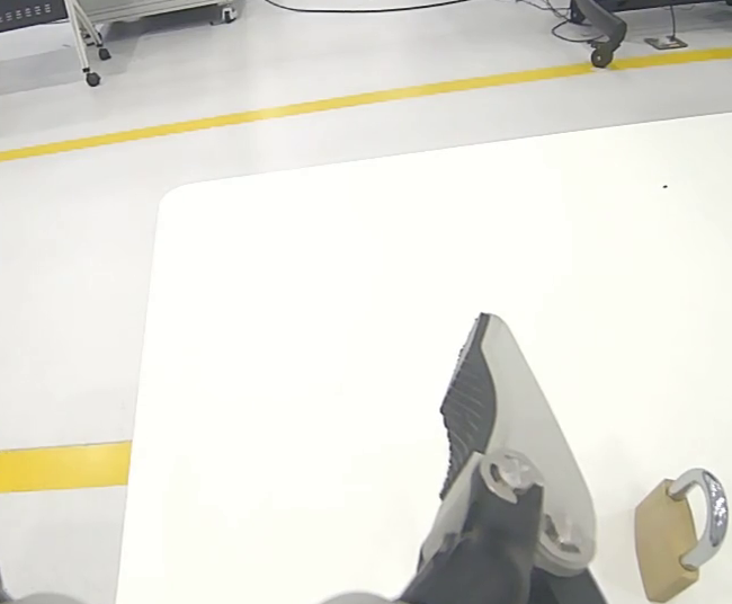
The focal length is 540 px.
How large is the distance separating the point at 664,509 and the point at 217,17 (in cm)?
324.3

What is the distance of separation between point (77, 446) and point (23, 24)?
2.358 m

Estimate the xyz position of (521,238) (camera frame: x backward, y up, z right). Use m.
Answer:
(-0.437, 0.047, 0.111)

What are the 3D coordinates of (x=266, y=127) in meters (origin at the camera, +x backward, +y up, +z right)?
(-2.005, 0.659, -0.365)

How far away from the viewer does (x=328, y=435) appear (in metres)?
0.318

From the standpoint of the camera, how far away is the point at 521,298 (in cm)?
39.6

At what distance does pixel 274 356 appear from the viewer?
1.157ft

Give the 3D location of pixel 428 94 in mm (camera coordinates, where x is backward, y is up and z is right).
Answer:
(-2168, 795, 235)

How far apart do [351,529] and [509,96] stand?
210.3cm

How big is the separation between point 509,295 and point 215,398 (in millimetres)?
208

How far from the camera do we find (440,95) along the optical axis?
84.76 inches

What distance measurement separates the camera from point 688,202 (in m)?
0.468

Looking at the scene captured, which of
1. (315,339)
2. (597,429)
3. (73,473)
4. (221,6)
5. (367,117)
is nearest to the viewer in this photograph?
(597,429)

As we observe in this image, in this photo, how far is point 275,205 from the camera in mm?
459

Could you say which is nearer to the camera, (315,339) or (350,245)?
(315,339)

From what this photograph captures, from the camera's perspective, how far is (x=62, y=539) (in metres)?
0.930

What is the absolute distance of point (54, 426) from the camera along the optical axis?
1095 mm

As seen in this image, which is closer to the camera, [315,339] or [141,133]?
[315,339]

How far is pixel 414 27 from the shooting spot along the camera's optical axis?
2629mm

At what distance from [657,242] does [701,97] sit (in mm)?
2000

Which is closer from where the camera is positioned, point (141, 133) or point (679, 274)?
point (679, 274)

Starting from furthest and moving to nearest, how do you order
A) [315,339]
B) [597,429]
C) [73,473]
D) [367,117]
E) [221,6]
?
[221,6] > [367,117] > [73,473] > [315,339] > [597,429]

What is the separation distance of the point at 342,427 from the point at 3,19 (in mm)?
2984
